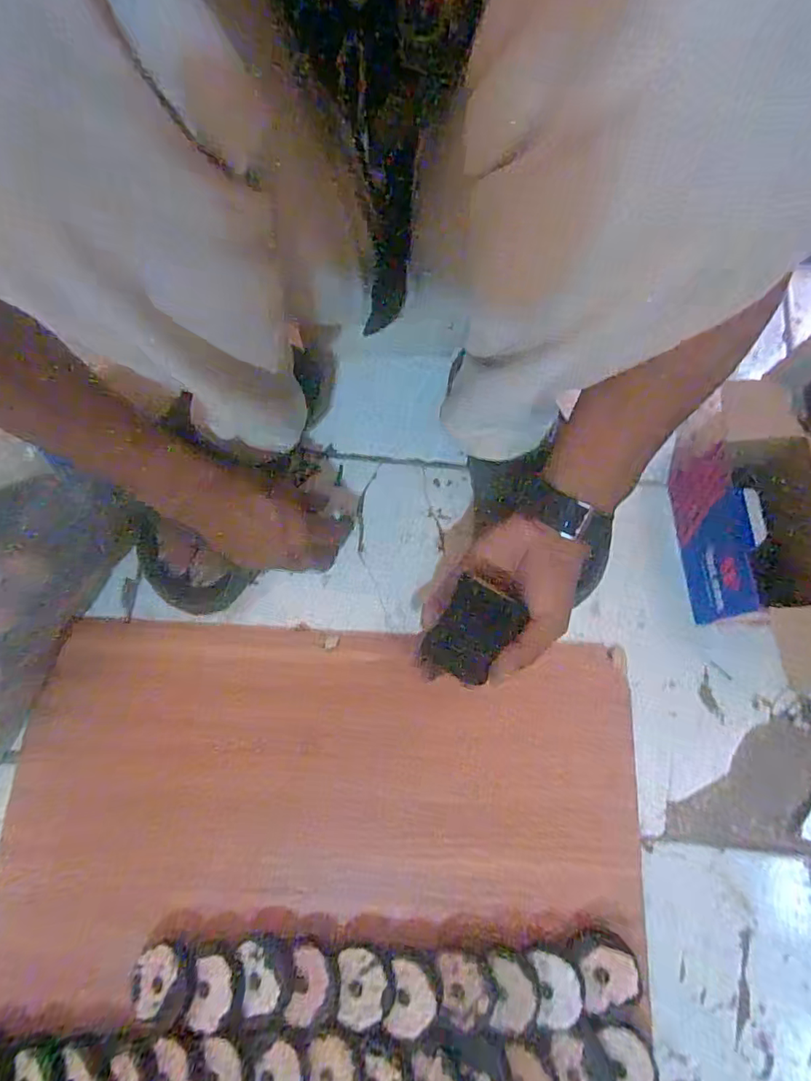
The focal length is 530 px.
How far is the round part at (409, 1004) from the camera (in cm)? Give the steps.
Edge pixels: (415, 961), (404, 1040)
Real size: about 5.4 cm
Size in pixels = sqrt((415 - 404)^2 + (1040 - 961)^2) = 80 px
Distance from the camera = focal length * real size / size in pixels = 530 * 5.4 / 80 = 35.8 cm
